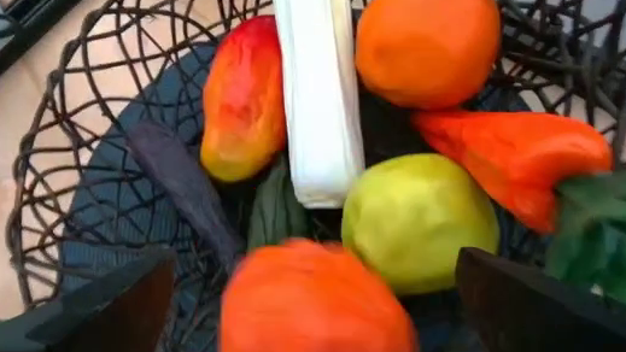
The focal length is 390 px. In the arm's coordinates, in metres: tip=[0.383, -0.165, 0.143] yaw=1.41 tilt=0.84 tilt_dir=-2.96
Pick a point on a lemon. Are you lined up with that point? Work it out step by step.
Lemon: at (417, 223)
Spot straight below the gripper: (344, 288)
Error right in the picture ≈ 0.029 m
Error up in the picture ≈ 0.030 m
Picture right, in the arm's axes = (cos(yaw), sin(yaw)) = (cos(1.41), sin(1.41)) = (0.160, 0.987)
Picture up, in the arm's axes = (-sin(yaw), cos(yaw)) = (-0.987, 0.160)
Move = error right × picture right + error up × picture up = 0.029 × (0.160, 0.987) + 0.030 × (-0.987, 0.160) = (-0.025, 0.033) m
Goal = tip + move = (0.383, -0.165) + (-0.025, 0.033) = (0.358, -0.132) m
Distance to move = √((-0.025)² + 0.033²) = 0.041 m
Lined up (within 0.02 m)? 0.041 ≥ 0.02, so no
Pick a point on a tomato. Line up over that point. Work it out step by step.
Tomato: at (319, 327)
Spot straight below the gripper: (344, 288)
Error right in the picture ≈ -0.009 m
Error up in the picture ≈ -0.015 m
Picture right, in the arm's axes = (cos(yaw), sin(yaw)) = (cos(1.41), sin(1.41)) = (0.160, 0.987)
Picture up, in the arm's axes = (-sin(yaw), cos(yaw)) = (-0.987, 0.160)
Move = error right × picture right + error up × picture up = -0.009 × (0.160, 0.987) + (-0.015) × (-0.987, 0.160) = (0.013, -0.011) m
Goal = tip + move = (0.383, -0.165) + (0.013, -0.011) = (0.396, -0.176) m
Distance to move = √(0.013² + (-0.011)²) = 0.017 m
Already lined up (within 0.02 m)? 0.017 < 0.02, so yes
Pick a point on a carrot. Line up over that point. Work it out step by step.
Carrot: at (516, 152)
Spot straight below the gripper: (344, 288)
Error right in the picture ≈ 0.067 m
Error up in the picture ≈ 0.044 m
Picture right, in the arm's axes = (cos(yaw), sin(yaw)) = (cos(1.41), sin(1.41)) = (0.160, 0.987)
Picture up, in the arm's axes = (-sin(yaw), cos(yaw)) = (-0.987, 0.160)
Move = error right × picture right + error up × picture up = 0.067 × (0.160, 0.987) + 0.044 × (-0.987, 0.160) = (-0.033, 0.073) m
Goal = tip + move = (0.383, -0.165) + (-0.033, 0.073) = (0.350, -0.092) m
Distance to move = √((-0.033)² + 0.073²) = 0.080 m
Already lined up (within 0.02 m)? 0.080 ≥ 0.02, so no
